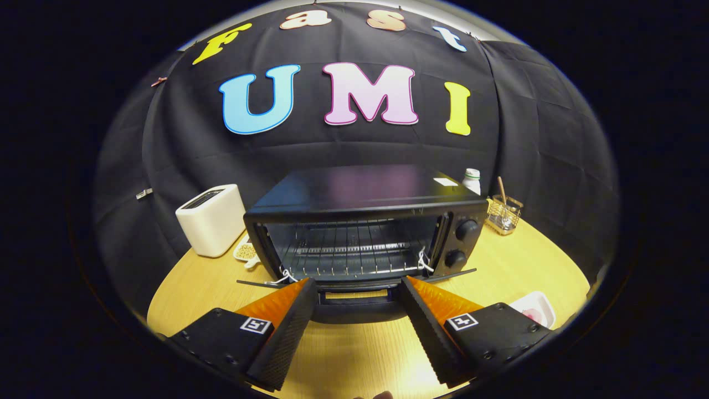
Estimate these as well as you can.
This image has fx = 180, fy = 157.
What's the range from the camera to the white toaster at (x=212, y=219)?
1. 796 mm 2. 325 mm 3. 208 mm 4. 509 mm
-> 2
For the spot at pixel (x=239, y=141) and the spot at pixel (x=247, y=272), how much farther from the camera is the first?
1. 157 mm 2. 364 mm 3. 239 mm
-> 3
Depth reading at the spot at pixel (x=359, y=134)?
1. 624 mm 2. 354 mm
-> 1
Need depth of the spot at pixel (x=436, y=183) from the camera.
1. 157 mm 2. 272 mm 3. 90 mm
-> 2
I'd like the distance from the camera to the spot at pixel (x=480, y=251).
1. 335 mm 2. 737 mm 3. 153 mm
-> 1
